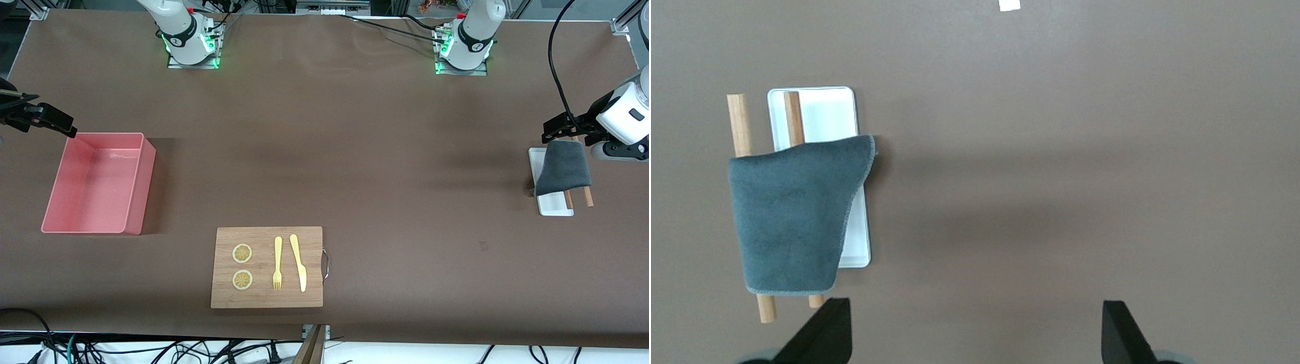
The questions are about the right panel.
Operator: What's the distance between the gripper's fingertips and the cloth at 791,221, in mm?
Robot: Roughly 344 mm.
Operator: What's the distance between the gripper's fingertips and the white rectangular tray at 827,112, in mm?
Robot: Roughly 438 mm.
